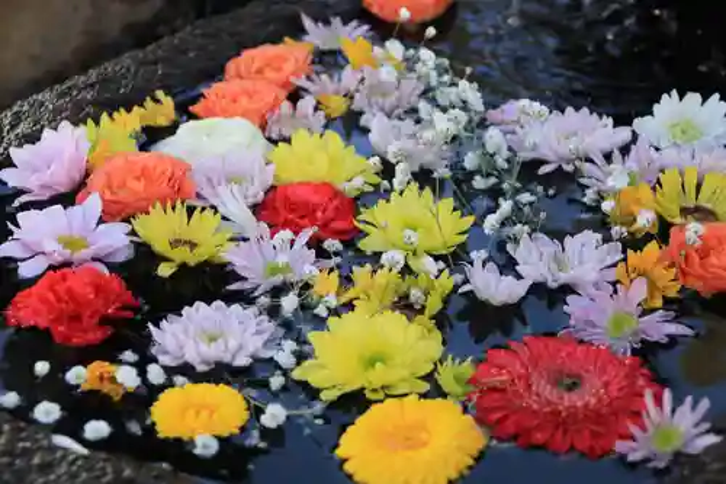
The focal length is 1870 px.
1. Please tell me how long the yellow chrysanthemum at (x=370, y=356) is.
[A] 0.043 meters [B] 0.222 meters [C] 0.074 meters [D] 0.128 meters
C
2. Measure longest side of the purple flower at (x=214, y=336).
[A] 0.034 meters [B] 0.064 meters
B
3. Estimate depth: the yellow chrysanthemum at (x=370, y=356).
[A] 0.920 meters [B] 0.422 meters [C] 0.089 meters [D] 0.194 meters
A
